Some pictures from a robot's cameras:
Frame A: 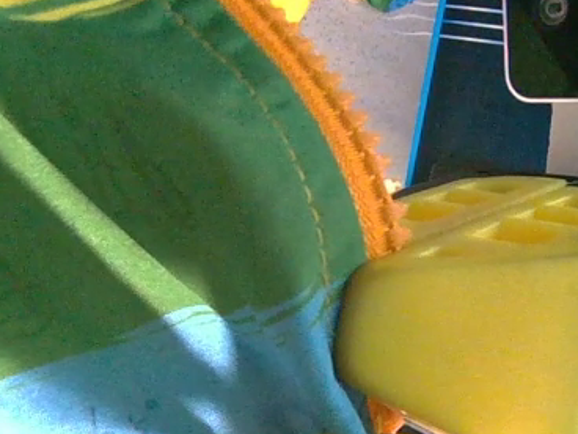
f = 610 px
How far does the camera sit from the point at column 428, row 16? Roughly 649 mm.
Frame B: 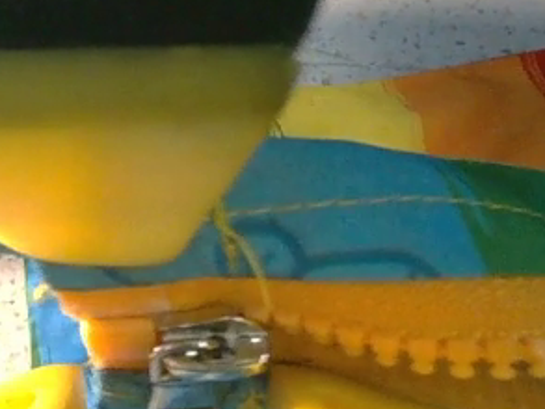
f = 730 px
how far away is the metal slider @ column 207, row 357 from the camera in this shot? Roughly 78 mm.
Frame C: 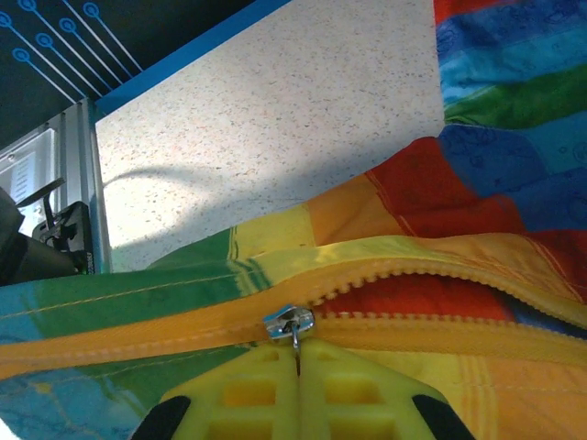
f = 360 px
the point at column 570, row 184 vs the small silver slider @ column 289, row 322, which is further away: The point at column 570, row 184.
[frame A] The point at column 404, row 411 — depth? Roughly 79 mm.
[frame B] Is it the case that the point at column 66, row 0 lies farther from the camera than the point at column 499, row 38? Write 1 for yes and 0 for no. 0
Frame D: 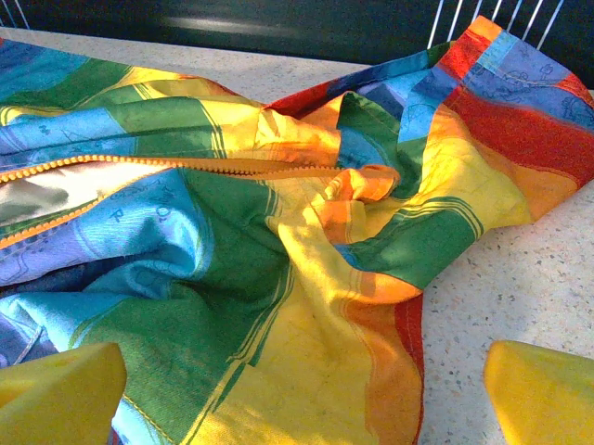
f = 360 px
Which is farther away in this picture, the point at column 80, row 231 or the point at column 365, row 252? The point at column 365, row 252.
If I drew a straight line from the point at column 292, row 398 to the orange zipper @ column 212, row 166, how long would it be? Roughly 139 mm.
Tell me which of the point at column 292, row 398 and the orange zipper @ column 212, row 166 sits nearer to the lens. The point at column 292, row 398.
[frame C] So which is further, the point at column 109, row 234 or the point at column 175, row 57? The point at column 175, row 57.
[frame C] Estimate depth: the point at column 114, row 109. Roughly 510 mm.
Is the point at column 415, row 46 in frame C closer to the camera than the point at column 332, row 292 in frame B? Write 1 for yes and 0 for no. 0
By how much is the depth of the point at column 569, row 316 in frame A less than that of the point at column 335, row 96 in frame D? 203 mm.
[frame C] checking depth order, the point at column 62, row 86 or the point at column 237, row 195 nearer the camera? The point at column 237, row 195.
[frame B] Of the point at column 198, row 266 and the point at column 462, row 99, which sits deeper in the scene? The point at column 462, row 99.
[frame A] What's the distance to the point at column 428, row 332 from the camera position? Roughly 78 mm.
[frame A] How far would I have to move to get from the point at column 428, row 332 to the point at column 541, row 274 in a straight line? Roughly 16 mm.
